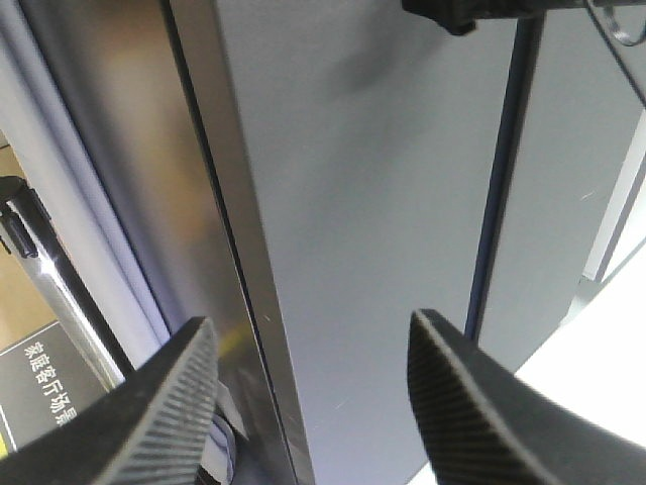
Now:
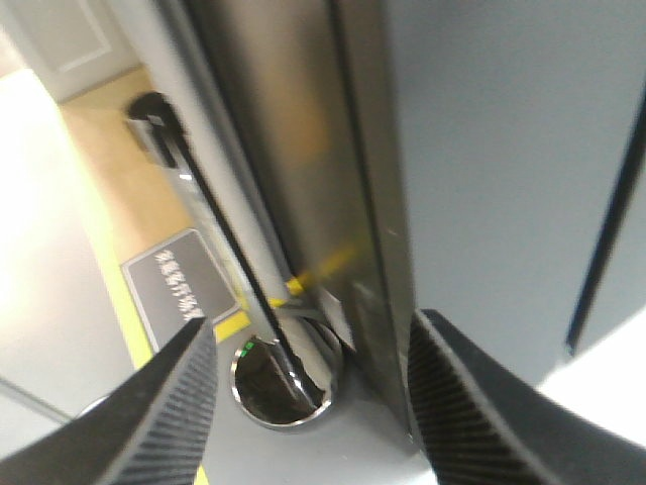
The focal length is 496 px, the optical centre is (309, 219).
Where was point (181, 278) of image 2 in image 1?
[52, 374]
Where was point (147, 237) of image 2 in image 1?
[16, 328]
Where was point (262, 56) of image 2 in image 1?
[131, 141]
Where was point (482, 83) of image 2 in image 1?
[340, 174]
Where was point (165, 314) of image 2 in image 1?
[35, 418]
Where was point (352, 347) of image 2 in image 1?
[245, 435]
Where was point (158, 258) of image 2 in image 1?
[28, 351]
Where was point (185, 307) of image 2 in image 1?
[57, 408]
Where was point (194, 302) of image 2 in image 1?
[67, 401]
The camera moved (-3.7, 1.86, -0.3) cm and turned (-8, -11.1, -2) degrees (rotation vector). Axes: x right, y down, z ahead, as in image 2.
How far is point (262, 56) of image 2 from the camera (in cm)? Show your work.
In image 1: (131, 141)
Lens distortion: small
Corrected for the turn = (131, 141) rotated by (8, 11.1, 2) degrees = (234, 69)
Disparity in x = 234 − 262 = -28 px
Pixels from centre = 234 − 309 = -75 px
Depth = (focal length × move right − pixels from centre × move ahead) / disparity = (496 × (-3.7) − (-75) × (-0.3)) / (-28) = (-1835.2 − 22.5) / (-28) = -1857.7 / (-28) = 66.3 cm
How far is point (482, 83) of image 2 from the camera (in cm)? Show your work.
In image 1: (340, 174)
Lens distortion: small
Corrected for the turn = (340, 174) rotated by (8, 11.1, 2) degrees = (444, 103)
Disparity in x = 444 − 482 = -38 px
Pixels from centre = 444 − 309 = 135 px
Depth = (focal length × move right − pixels from centre × move ahead) / disparity = (496 × (-3.7) − 135 × (-0.3)) / (-38) = (-1835.2 − (-40.5)) / (-38) = -1794.7 / (-38) = 47.2 cm
